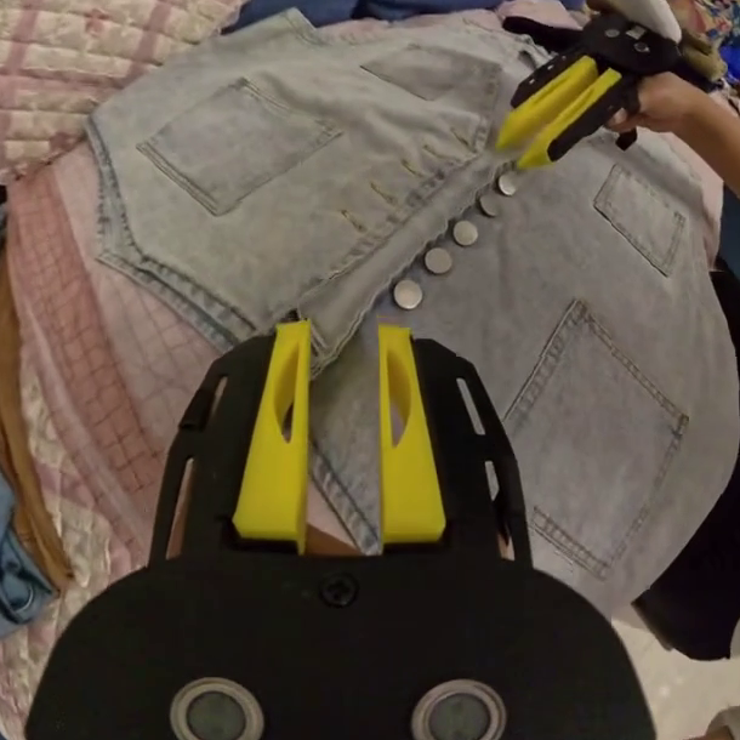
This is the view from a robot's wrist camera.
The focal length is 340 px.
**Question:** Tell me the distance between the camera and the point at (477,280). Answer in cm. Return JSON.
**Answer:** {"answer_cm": 34}

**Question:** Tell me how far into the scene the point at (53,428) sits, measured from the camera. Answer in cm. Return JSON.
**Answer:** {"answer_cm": 26}

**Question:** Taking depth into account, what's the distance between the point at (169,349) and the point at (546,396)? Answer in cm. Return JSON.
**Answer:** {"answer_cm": 36}

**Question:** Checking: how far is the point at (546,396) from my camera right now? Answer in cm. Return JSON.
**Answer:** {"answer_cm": 30}

